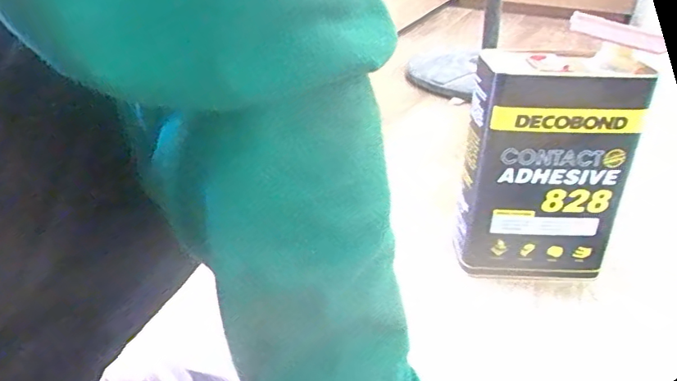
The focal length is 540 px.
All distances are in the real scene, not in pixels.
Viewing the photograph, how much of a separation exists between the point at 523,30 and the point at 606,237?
4.761 ft

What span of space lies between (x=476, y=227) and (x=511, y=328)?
13.4cm

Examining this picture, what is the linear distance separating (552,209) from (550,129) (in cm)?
9.6

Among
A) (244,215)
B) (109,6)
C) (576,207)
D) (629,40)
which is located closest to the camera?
(109,6)

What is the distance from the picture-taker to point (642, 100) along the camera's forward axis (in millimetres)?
547

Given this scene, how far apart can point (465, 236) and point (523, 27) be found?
1483 millimetres

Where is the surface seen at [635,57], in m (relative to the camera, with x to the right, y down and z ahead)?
(0.301, -0.135, 0.552)

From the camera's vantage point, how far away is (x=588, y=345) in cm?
61.3

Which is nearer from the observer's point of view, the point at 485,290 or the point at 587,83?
the point at 587,83

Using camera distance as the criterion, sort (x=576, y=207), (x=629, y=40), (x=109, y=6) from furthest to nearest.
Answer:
(x=576, y=207) > (x=629, y=40) > (x=109, y=6)

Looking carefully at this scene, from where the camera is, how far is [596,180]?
0.581m

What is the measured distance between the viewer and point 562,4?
219.6 centimetres

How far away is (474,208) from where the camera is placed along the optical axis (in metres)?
0.621

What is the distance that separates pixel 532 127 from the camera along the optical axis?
0.551 meters

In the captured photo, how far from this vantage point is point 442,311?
0.698 meters

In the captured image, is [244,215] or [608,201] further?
[608,201]

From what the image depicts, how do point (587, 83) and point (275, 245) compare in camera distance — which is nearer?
point (275, 245)

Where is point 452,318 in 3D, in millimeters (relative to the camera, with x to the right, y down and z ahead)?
(146, 162, 693)

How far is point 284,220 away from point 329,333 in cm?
4.6

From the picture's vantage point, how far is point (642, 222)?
62.9 cm

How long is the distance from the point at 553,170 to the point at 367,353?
1.418ft

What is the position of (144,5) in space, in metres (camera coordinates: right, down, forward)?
(-0.053, -0.050, 0.148)

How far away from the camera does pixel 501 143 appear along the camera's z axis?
56.3 cm
